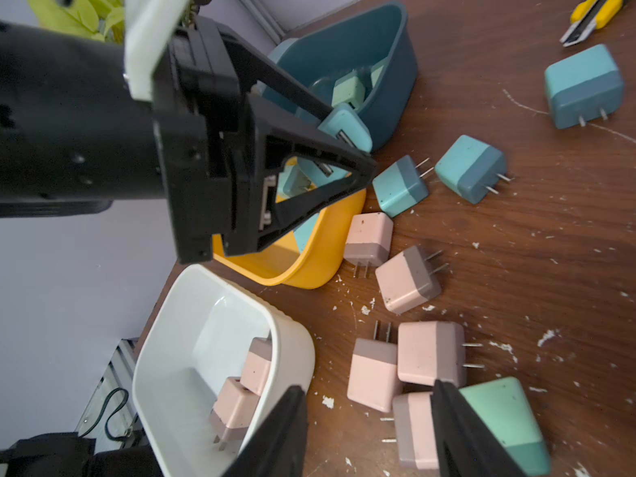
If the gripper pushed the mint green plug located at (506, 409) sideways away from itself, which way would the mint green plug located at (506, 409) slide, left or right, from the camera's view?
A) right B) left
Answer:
A
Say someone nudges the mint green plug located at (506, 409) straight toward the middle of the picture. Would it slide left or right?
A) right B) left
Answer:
B
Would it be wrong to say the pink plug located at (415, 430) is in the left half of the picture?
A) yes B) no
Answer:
A
